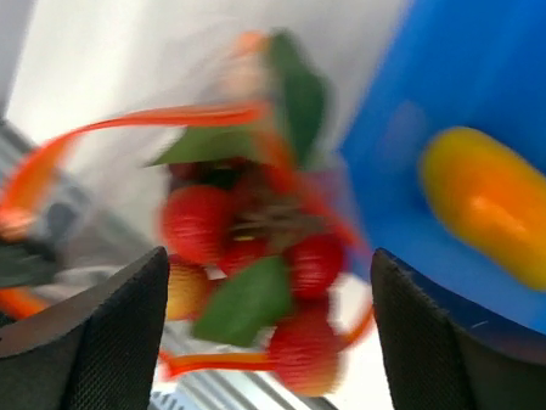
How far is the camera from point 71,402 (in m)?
0.077

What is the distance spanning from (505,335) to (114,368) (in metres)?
0.075

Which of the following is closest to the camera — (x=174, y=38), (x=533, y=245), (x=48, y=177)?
(x=48, y=177)

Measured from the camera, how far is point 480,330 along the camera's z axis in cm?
8.2

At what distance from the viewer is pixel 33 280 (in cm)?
19.4

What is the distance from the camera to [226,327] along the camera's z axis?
0.228 m

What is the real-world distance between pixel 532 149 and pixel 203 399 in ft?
1.255

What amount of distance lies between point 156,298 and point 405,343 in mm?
66

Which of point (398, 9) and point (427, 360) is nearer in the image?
point (427, 360)

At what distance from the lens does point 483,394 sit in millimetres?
69

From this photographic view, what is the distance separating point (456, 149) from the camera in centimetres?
30.9

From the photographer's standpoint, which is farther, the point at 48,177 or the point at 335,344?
the point at 335,344

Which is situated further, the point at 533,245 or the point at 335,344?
the point at 533,245

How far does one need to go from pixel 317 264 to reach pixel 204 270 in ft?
0.200

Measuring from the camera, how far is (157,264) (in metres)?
0.130

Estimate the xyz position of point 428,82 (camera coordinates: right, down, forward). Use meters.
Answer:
(0.093, -0.073, 0.284)

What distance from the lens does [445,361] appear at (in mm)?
84

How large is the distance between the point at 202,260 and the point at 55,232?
0.072 metres

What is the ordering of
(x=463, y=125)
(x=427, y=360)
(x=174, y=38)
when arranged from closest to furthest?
1. (x=427, y=360)
2. (x=463, y=125)
3. (x=174, y=38)

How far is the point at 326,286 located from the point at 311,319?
18 mm

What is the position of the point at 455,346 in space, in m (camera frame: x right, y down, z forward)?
(0.031, 0.024, 0.079)

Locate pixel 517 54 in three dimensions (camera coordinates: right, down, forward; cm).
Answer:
(16.8, -10.4, 32.6)

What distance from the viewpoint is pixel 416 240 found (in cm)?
31.7
